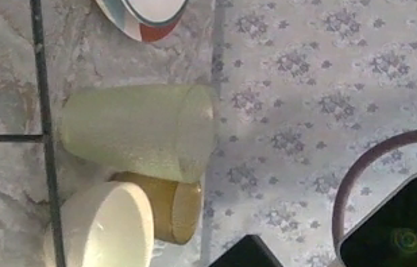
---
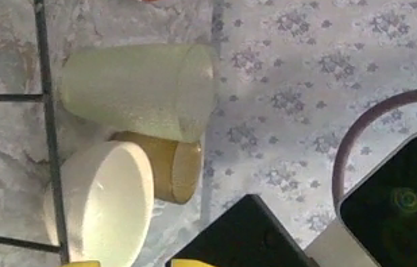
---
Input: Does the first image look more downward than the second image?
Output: No.
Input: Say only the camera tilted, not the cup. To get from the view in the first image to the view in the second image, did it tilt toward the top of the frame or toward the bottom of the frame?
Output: Toward the bottom of the frame.
